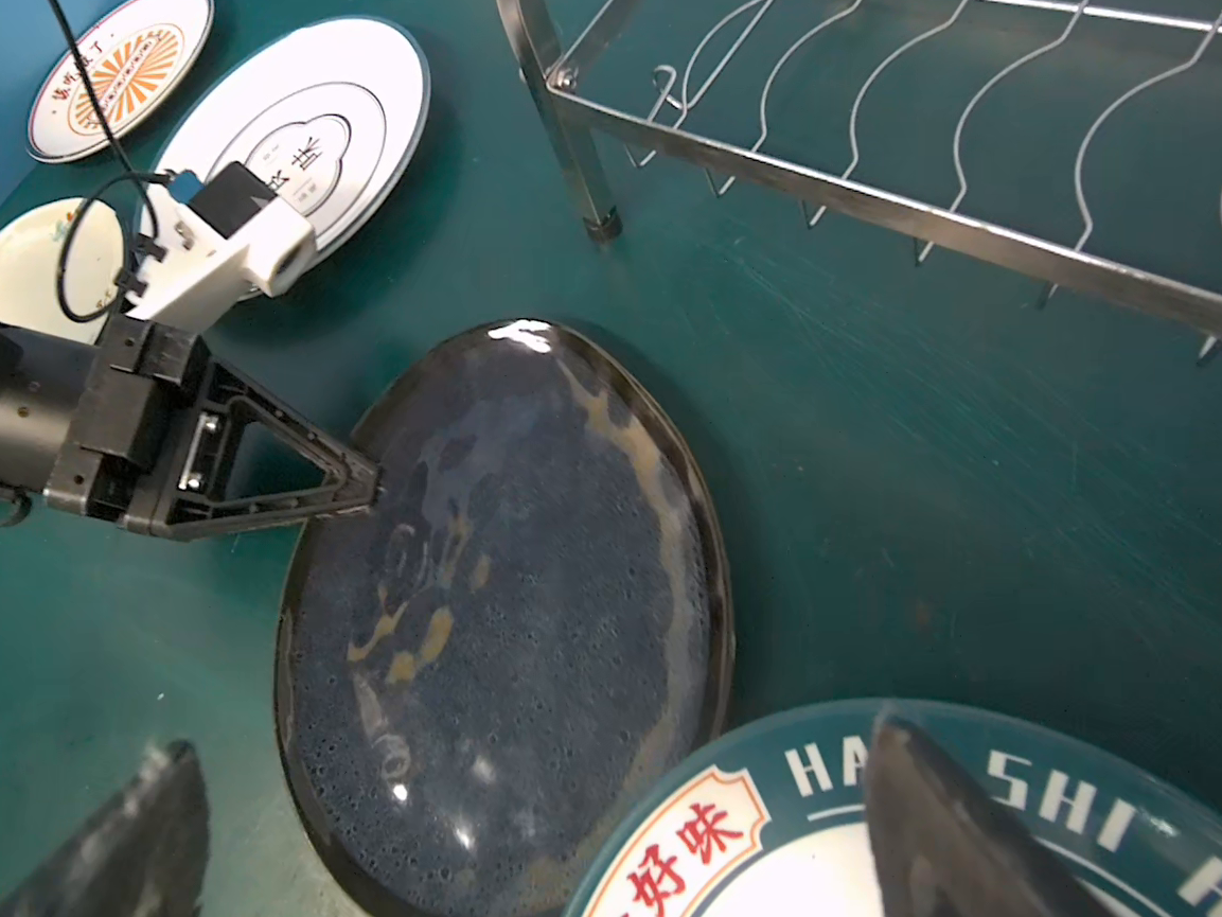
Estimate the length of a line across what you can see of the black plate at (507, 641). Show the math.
Real span: about 18.8 cm
Edge pixels: (315, 845), (670, 421)
Span in the image = sqrt((670 - 315)^2 + (845 - 421)^2) = 553 px
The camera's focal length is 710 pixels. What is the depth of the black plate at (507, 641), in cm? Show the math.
Distance = focal length * real span / span in the image = 710 * 18.8 / 553 = 24.1 cm
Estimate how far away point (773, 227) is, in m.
0.295
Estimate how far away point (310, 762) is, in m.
0.260
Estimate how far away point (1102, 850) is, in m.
0.171
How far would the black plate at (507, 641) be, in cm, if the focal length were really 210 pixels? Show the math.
Distance = focal length * real span / span in the image = 210 * 18.8 / 553 = 7.1 cm
